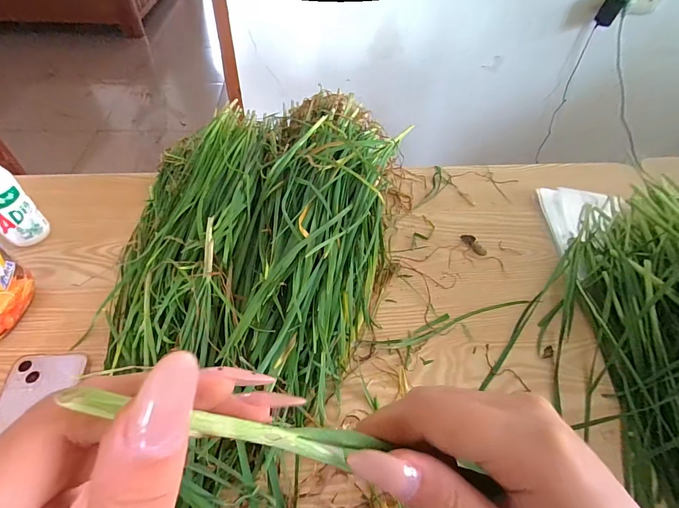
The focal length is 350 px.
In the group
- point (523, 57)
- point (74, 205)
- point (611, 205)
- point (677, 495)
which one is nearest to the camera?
point (677, 495)

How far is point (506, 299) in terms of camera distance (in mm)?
468

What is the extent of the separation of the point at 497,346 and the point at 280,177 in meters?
0.346

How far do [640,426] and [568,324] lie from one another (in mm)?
121

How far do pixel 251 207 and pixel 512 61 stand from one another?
38.95 inches

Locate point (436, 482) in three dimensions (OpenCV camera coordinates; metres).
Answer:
(0.031, 0.072, 0.112)

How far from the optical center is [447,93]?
1.065 m

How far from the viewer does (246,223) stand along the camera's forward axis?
1.408 ft

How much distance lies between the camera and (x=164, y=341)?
0.363 meters

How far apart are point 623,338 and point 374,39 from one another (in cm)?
90.9

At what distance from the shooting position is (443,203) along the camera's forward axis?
1.933ft

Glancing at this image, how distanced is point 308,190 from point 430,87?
0.778m

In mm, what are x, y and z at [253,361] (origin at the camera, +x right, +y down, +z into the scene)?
(-88, 110, 358)

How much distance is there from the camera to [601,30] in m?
0.945

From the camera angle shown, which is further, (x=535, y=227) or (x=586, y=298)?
(x=535, y=227)

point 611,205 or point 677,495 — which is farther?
point 611,205

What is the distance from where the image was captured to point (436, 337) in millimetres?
430

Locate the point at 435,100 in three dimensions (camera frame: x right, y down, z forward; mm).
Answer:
(288, -463, 1065)

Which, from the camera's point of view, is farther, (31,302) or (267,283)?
(31,302)

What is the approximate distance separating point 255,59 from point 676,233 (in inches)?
38.58

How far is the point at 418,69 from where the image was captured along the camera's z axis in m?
1.009

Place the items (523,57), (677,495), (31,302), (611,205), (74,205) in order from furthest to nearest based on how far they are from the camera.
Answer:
(523,57) → (611,205) → (74,205) → (31,302) → (677,495)

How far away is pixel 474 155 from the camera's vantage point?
122.4cm
